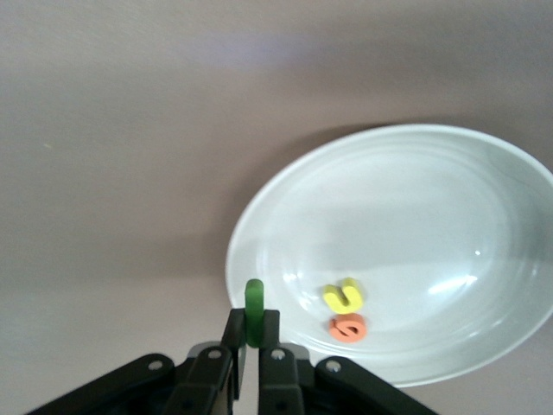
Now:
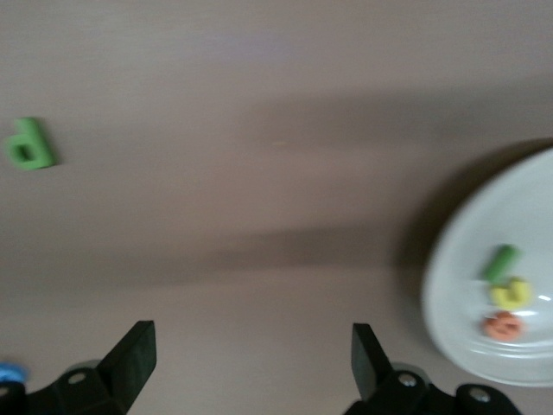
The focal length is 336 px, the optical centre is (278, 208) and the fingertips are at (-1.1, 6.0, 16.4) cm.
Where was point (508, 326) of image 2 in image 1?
[351, 329]
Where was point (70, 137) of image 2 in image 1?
out of view
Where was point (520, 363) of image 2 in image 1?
[372, 364]
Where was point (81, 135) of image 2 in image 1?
out of view
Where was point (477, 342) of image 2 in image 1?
[323, 343]
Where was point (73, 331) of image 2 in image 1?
out of view
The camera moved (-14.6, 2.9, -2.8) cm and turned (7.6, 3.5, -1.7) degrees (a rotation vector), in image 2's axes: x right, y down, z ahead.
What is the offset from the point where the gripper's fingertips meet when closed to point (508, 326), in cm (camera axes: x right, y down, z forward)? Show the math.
In image 1: (351, 329)
Lens distortion: small
With the camera's turn undone = (351, 329) rotated by (-7.6, -3.5, 1.7) degrees = (329, 382)
Parallax in x = 329 - 508 = -179 px
Pixels from centre = 329 - 278 = 51 px
Depth = (focal length × move right - pixels from centre × move ahead) / parallax = (336 × (-14.6) - 51 × (-2.8)) / (-179) = (-4905.6 - (-142.8)) / (-179) = -4762.8 / (-179) = 26.6 cm
Right of the camera ≈ 18.5 cm
Down from the camera ≈ 9.4 cm
Offset = (right, down, depth) - fingertips = (18.5, 9.4, 26.6) - (-1.1, 6.0, 16.4) = (19.6, 3.4, 10.2) cm
Would closing now pinch that exact spot? no
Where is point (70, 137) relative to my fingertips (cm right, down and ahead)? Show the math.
In image 1: out of view, so can't triangulate
Depth ≈ 22.0 cm
Right of the camera ≈ -13.8 cm
Down from the camera ≈ -4.8 cm
Offset = (right, down, depth) - fingertips = (-13.8, -4.8, 22.0) - (-1.1, 6.0, 16.4) = (-12.7, -10.8, 5.6) cm
Would closing now pinch that exact spot? no
